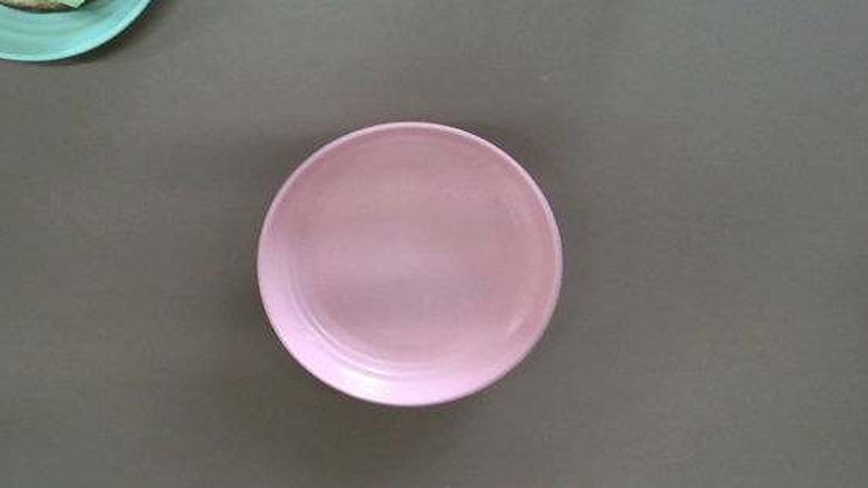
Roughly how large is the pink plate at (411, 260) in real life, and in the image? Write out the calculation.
True size ~ 19.8 cm
Opposite edges: (258, 264), (561, 264)
Size in pixels = 561 - 258 = 303 px
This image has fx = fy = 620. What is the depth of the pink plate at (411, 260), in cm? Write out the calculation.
Depth = focal length * true size / size in pixels = 620 * 19.8 / 303 = 40.5 cm
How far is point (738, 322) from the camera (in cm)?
44.1
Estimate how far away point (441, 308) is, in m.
0.44
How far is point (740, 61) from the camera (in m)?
0.38
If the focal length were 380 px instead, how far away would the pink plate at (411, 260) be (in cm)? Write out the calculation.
Depth = focal length * true size / size in pixels = 380 * 19.8 / 303 = 24.8 cm
